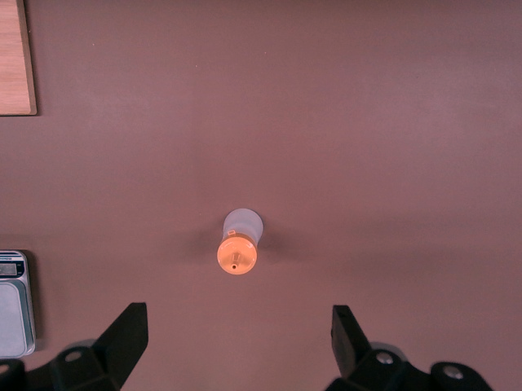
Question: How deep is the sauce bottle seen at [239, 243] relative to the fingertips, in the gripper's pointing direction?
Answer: 250 millimetres

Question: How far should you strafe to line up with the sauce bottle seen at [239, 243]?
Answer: left by 17 millimetres

